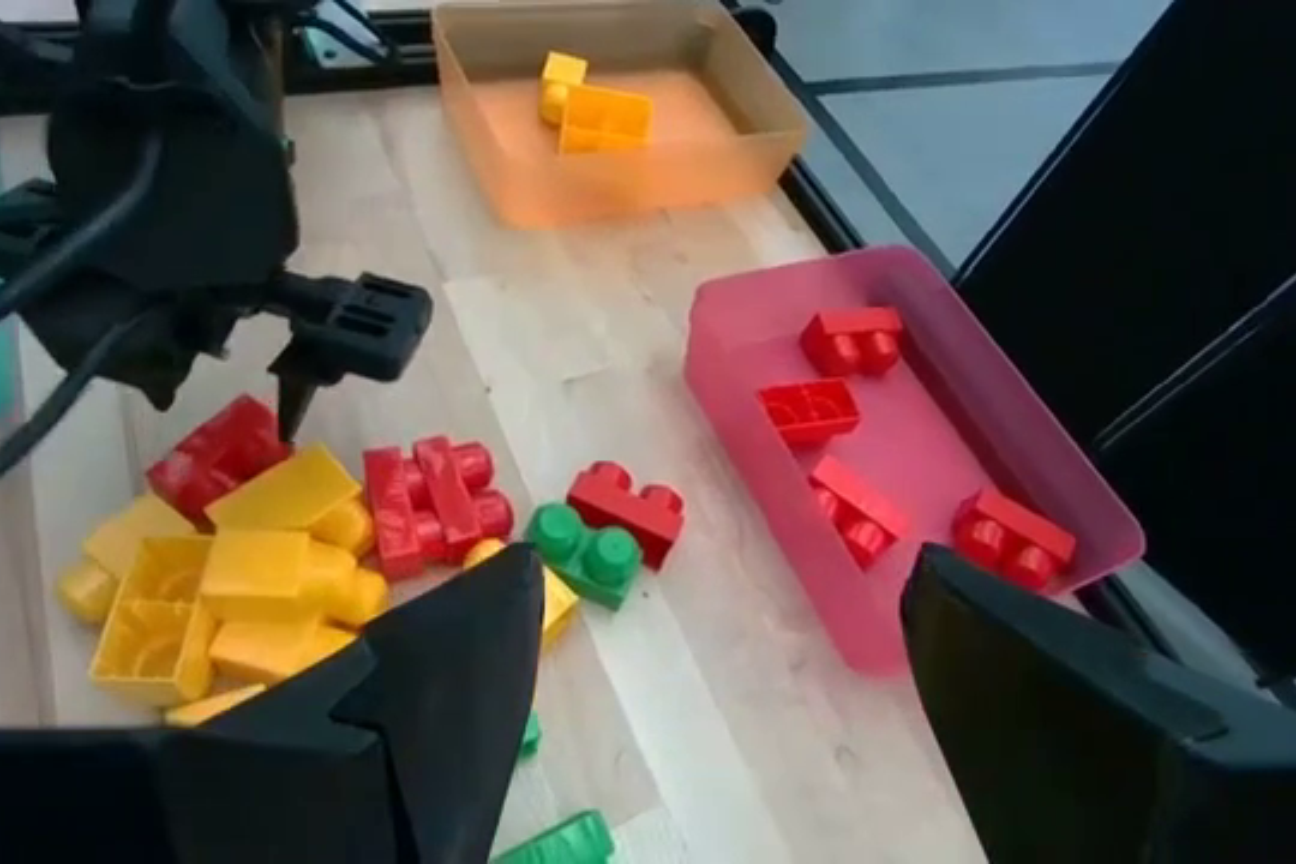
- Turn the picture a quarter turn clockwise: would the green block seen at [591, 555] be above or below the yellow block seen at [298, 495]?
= below
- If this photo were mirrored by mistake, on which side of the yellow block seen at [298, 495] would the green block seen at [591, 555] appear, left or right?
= left
